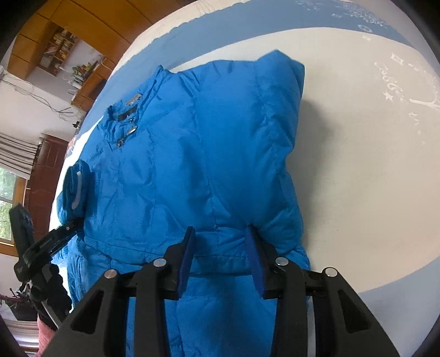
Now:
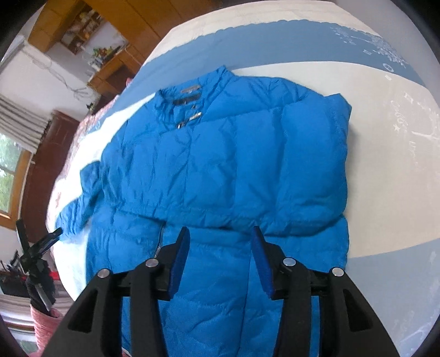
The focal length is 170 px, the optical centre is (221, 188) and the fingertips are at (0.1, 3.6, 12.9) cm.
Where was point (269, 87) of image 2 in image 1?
[200, 76]
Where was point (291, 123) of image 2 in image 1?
[212, 109]
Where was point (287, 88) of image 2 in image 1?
[217, 69]
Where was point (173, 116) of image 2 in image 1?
[115, 134]
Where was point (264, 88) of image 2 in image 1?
[195, 79]
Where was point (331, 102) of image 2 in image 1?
[261, 65]
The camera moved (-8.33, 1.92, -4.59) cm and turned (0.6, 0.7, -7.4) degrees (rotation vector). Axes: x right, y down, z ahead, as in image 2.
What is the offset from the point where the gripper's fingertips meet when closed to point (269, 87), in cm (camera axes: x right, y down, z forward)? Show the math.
Match in image 1: (200, 76)
Lens distortion: too large to triangulate
Depth ≈ 22.2 cm
Right of the camera ≈ 7.4 cm
Down from the camera ≈ -15.6 cm
From the fingertips = (right, down, depth) − fingertips = (7.4, -15.6, 22.2) − (0.1, 3.6, 12.9) = (7.3, -19.2, 9.3) cm
Between the fingers? no
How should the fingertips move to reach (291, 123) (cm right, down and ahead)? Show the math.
Match in image 1: (212, 109)
Lens distortion: too large to triangulate
Depth ≈ 17.8 cm
Right of the camera ≈ 8.3 cm
Down from the camera ≈ -7.6 cm
From the fingertips = (right, down, depth) − fingertips = (8.3, -7.6, 17.8) − (0.1, 3.6, 12.9) = (8.2, -11.2, 4.9) cm
Between the fingers? no
